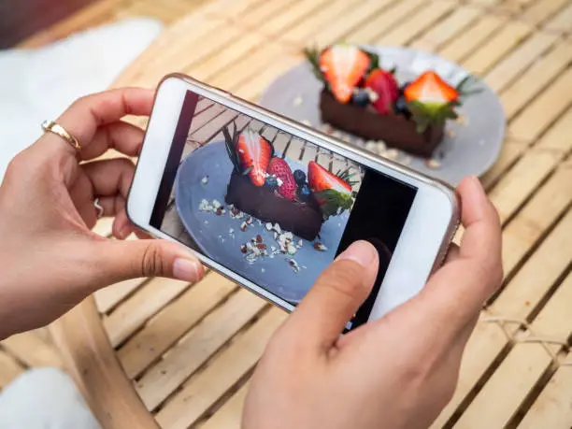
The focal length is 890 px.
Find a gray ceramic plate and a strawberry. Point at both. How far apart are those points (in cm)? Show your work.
Gray ceramic plate: at (410, 64), depth ≈ 87.9 cm
Strawberry: at (431, 100), depth ≈ 80.3 cm
Difference in the image plane ≈ 4.6 cm
Depth difference = 87.9 − 80.3 = 7.6 cm
Total distance = √(difference in the image plane² + depth difference²) = √(4.6² + 7.6²) = 8.9 cm
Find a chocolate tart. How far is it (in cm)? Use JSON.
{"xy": [379, 126], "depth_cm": 84.5}
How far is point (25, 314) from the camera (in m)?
0.64
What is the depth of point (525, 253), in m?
0.73
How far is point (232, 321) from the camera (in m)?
0.71
